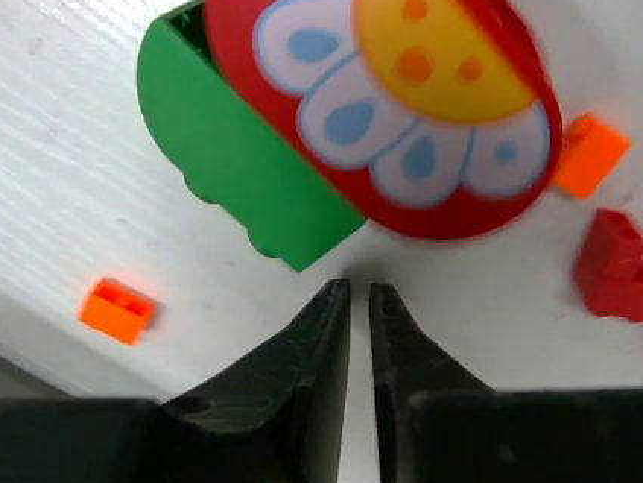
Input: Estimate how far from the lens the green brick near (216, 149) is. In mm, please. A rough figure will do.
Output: 103 mm
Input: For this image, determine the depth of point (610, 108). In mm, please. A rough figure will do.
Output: 121 mm
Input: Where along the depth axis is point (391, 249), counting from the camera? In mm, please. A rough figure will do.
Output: 145 mm
